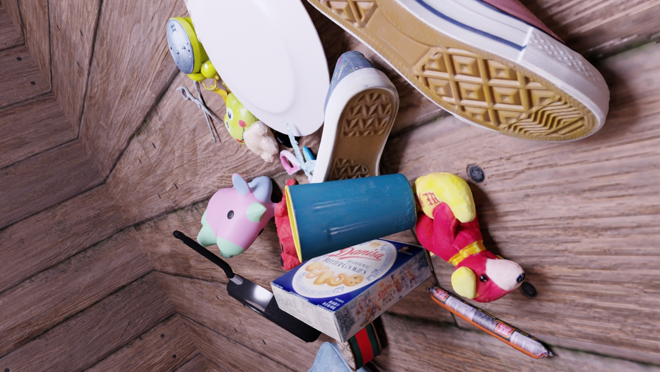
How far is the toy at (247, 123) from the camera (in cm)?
71.8
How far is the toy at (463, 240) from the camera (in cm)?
46.1
